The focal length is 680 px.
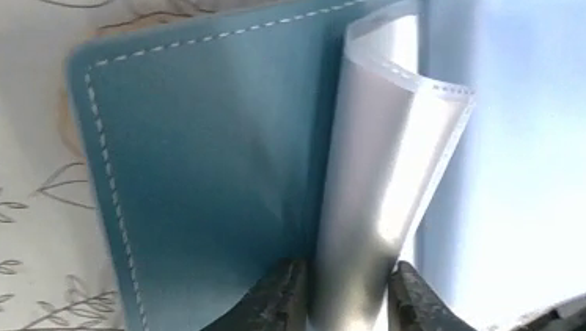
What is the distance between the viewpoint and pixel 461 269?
0.165 metres

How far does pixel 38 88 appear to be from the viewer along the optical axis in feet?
0.417

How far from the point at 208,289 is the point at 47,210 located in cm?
3.7

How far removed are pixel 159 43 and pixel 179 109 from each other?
0.042ft

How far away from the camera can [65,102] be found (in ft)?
0.426

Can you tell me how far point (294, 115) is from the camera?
139mm

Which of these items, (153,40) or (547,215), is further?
(547,215)

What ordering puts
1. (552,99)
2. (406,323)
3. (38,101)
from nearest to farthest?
(406,323) < (38,101) < (552,99)

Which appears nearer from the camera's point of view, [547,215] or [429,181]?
[429,181]

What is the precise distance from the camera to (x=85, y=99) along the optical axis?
5.03 inches

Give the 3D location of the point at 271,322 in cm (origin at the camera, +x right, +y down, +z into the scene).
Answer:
(-0.3, 2.4, 10.3)

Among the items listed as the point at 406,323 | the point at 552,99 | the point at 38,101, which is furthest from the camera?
the point at 552,99

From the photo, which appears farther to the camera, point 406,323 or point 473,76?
point 473,76

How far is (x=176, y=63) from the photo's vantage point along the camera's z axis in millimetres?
128

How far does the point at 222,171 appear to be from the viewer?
138 mm

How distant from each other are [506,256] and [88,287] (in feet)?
0.326

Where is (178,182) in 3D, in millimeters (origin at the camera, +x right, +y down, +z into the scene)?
(-22, 4, 137)

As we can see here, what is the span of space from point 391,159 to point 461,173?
0.033 metres

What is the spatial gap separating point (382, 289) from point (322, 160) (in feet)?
0.101

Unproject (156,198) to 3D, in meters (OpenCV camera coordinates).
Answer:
(-0.027, 0.007, 0.137)

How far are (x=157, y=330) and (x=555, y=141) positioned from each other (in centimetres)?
10.2

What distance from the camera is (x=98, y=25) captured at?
12.6 centimetres

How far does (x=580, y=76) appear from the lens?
0.497 feet
